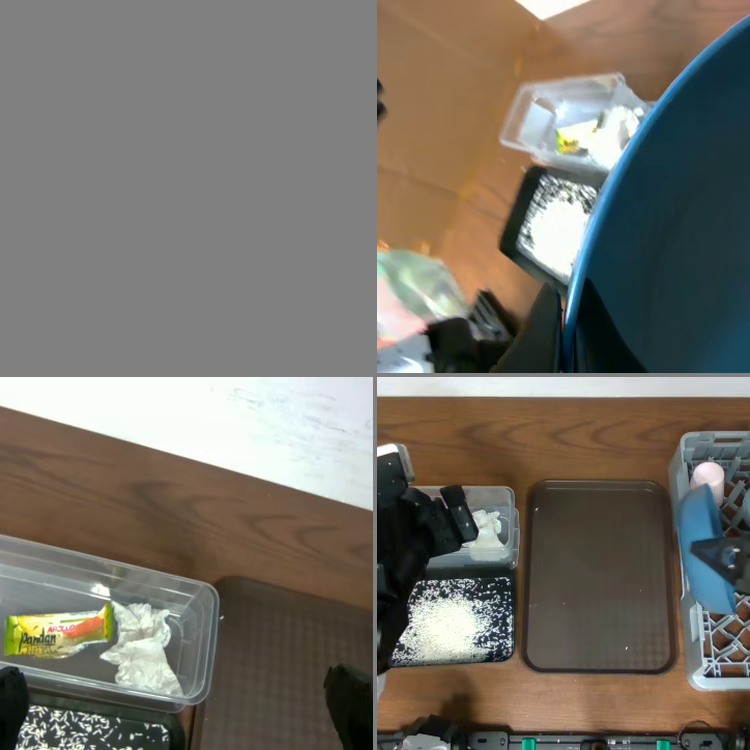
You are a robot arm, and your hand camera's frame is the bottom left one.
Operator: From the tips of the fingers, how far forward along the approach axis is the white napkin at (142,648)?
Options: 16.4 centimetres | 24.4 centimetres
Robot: 24.4 centimetres
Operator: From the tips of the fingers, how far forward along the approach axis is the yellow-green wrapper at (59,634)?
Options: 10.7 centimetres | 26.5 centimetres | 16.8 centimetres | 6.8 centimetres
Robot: 26.5 centimetres
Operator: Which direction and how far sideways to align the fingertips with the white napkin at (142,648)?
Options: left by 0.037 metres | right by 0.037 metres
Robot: left by 0.037 metres
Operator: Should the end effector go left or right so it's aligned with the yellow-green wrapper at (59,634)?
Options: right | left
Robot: left
